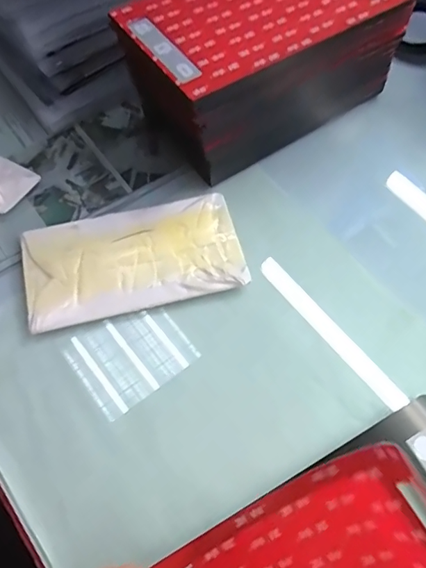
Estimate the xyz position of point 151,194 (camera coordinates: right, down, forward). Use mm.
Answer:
(-49, -72, 383)

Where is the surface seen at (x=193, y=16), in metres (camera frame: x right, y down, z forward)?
(-0.013, -0.184, 0.326)

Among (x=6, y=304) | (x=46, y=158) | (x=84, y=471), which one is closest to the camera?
(x=84, y=471)

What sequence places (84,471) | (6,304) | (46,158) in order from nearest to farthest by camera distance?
(84,471) < (6,304) < (46,158)

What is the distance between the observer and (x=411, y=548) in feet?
0.605

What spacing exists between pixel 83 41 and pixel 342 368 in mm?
319

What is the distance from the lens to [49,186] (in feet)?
1.258

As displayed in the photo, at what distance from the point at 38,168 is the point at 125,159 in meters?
0.069

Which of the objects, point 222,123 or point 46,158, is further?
point 46,158

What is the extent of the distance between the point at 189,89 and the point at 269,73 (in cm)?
6.0

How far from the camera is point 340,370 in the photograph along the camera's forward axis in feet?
1.018

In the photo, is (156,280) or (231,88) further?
(156,280)

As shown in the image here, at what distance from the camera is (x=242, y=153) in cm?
37.0

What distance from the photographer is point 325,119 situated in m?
0.411

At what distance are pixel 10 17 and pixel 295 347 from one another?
0.302m

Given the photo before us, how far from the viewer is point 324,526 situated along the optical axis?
222mm

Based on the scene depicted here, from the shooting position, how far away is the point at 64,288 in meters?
0.330

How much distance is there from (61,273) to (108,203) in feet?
0.249

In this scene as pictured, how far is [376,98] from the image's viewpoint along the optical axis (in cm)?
43.5

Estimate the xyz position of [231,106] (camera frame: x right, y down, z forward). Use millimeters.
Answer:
(12, -118, 315)

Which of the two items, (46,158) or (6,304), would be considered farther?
(46,158)

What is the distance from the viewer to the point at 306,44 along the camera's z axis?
0.314m

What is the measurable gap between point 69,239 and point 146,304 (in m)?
0.076
